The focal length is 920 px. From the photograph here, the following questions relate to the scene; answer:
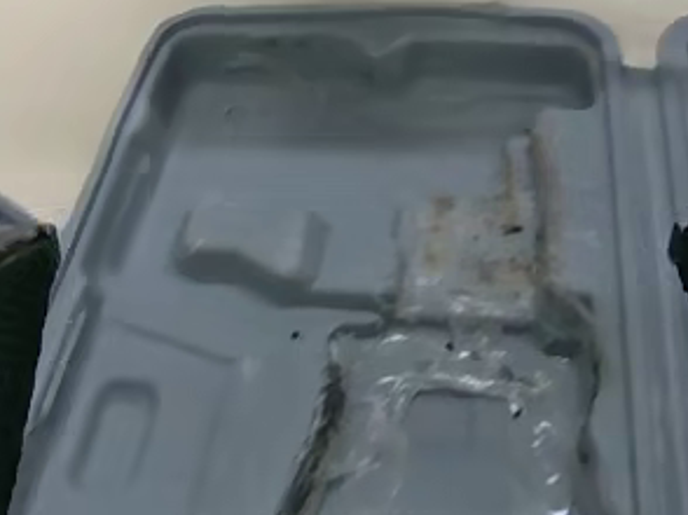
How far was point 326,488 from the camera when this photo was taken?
0.582ft

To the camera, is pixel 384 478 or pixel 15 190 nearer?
pixel 384 478

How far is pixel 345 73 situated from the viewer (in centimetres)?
24.0

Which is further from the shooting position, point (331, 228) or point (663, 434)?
point (331, 228)

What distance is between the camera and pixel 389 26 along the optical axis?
232mm

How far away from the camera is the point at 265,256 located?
0.665 ft

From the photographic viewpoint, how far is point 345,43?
0.234 meters

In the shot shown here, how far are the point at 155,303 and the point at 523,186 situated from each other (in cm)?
8.7

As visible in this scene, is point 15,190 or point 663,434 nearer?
point 663,434

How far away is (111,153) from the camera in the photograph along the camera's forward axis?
214mm

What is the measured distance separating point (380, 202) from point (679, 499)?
0.094m

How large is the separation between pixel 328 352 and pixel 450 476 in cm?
3.6

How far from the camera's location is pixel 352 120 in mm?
236

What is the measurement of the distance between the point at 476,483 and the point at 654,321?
0.149 feet

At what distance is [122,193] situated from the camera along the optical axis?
21.4 cm

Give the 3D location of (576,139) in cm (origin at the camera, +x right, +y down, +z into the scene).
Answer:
(5.2, -2.7, 20.8)

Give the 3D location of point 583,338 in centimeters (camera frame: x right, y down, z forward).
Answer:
(4.6, 1.6, 18.4)

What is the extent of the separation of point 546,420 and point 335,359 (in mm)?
44

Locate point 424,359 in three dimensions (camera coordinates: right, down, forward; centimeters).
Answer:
(1.6, 2.1, 19.2)

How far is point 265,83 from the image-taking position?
0.801ft

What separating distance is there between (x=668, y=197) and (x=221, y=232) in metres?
0.097
